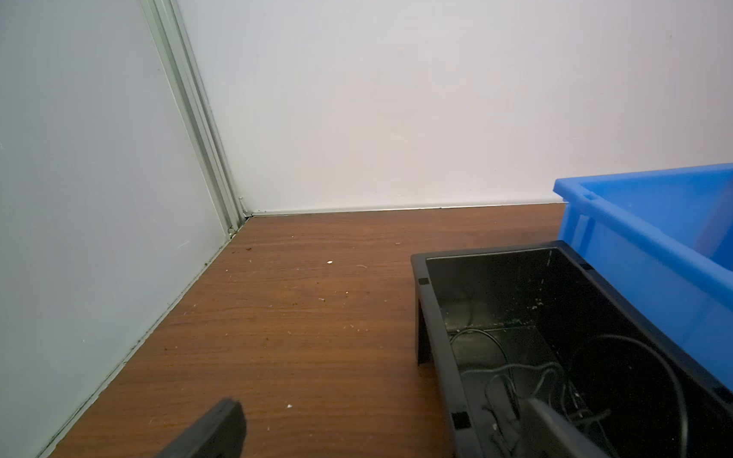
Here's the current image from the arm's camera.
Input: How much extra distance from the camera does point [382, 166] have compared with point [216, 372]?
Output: 0.251 metres
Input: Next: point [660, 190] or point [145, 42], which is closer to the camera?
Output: Point [660, 190]
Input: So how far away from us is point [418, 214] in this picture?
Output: 0.451 metres
